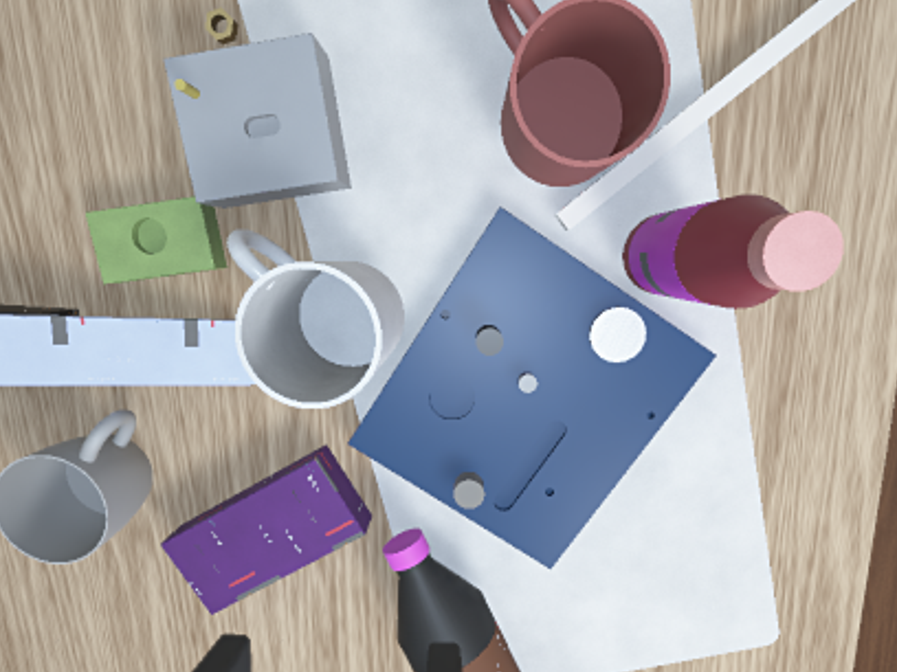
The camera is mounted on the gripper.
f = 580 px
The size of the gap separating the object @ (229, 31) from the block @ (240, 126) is 2 cm.
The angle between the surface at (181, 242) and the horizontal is 0 degrees.
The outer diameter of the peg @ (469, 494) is 2 cm.
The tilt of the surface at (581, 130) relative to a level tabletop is 0 degrees.
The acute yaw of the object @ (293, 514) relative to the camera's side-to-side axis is 30 degrees.
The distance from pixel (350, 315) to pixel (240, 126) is 13 cm.
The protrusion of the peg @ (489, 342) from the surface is 2 cm.
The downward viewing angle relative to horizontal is 82 degrees.
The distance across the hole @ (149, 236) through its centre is 2 cm.
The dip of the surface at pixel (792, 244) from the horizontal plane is 0 degrees.
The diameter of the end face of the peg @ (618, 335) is 4 cm.
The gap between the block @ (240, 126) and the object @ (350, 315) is 2 cm.
